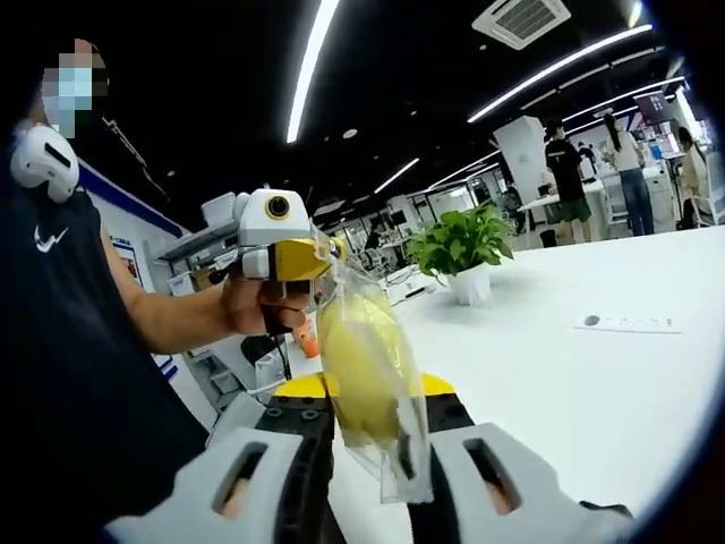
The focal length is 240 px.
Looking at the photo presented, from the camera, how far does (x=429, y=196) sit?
5461mm

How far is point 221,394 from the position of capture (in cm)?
213.5

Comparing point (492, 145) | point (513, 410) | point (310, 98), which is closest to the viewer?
point (513, 410)

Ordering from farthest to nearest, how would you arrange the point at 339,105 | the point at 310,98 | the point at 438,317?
the point at 339,105
the point at 310,98
the point at 438,317

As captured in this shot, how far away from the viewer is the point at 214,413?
5.969ft

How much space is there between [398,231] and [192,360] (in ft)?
16.356

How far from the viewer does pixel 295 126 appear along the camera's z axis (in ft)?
7.623

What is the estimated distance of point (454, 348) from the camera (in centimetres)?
55.5

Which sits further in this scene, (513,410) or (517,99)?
(517,99)

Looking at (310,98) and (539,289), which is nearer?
(539,289)

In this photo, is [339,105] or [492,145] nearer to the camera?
[339,105]

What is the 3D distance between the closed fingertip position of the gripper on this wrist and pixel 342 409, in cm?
5.5

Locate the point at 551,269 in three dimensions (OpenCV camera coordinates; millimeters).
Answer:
(678, 6, 672)

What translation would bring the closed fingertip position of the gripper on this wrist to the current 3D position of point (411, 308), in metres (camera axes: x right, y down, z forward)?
(0.189, 0.119, 0.858)

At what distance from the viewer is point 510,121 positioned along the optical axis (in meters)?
4.100

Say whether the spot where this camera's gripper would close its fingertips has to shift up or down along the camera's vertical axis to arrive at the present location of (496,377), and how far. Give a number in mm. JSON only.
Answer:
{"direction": "down", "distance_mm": 159}

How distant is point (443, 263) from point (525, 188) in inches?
215.80

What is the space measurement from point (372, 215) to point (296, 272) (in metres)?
5.853

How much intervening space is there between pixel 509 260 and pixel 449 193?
4916 mm

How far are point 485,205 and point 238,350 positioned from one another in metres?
1.607

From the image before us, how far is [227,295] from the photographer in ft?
0.812

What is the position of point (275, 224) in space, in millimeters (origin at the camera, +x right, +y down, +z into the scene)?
(-88, -42, 222)

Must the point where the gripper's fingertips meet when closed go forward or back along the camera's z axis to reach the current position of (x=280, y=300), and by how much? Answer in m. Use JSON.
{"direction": "forward", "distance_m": 0.105}

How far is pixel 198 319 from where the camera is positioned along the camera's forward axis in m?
0.262

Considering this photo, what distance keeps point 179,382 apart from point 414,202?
18.193 ft

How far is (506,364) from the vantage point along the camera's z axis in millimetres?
396

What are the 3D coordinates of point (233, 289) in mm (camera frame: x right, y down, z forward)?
(-143, 24, 233)
